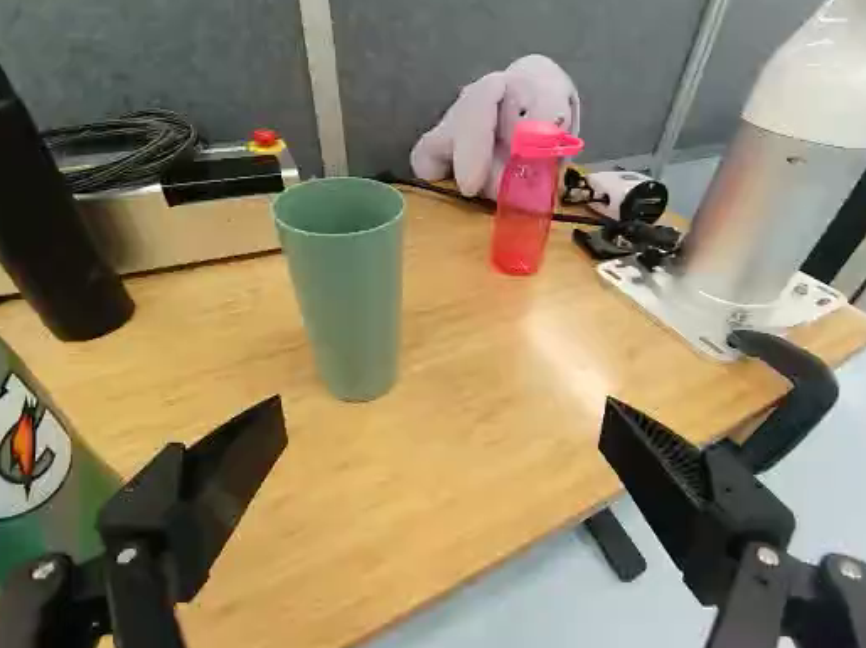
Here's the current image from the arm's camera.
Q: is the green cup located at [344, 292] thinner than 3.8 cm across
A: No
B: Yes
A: A
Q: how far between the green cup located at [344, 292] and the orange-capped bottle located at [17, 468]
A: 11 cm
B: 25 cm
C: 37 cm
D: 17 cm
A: D
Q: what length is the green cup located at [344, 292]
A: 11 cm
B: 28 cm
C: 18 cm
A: C
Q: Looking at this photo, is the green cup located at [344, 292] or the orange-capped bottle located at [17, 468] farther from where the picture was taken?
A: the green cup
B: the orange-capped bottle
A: A
